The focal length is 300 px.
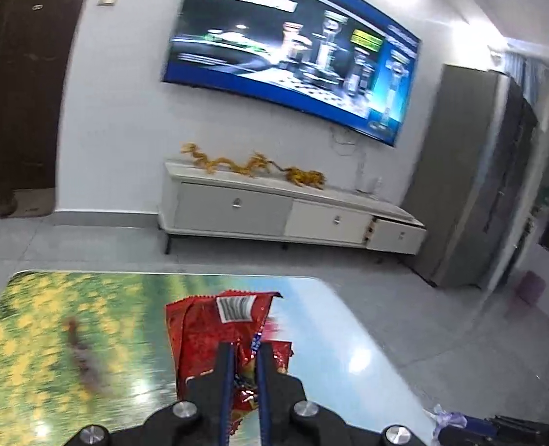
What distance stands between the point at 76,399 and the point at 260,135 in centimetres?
160.1

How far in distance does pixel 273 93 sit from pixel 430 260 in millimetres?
1604

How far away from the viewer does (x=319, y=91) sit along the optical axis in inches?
63.22

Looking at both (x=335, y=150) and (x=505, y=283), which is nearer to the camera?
(x=335, y=150)

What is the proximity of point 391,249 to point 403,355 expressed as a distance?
0.945 meters

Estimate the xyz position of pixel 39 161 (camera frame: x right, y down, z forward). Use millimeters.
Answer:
(-1641, -521, 1645)

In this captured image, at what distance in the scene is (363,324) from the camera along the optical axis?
4.367 feet

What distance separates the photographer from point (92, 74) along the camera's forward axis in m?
1.164

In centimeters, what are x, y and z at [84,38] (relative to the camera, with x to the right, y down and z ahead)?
(-88.2, -97.2, 106.1)

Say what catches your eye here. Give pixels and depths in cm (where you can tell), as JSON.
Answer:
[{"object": "red snack wrapper", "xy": [218, 329]}, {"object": "printed table", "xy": [54, 334], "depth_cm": 27.7}, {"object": "white TV cabinet", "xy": [289, 216], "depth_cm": 162.1}, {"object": "dark door", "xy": [24, 69], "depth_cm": 134.4}]

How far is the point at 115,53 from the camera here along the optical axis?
1167 mm

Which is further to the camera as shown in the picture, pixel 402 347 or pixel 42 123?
pixel 42 123

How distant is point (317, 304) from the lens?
20.15 inches

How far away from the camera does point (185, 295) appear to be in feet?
1.424

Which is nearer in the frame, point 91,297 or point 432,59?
point 91,297

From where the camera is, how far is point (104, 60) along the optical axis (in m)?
1.158

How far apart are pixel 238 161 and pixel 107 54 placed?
942mm

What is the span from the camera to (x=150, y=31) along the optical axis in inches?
46.85
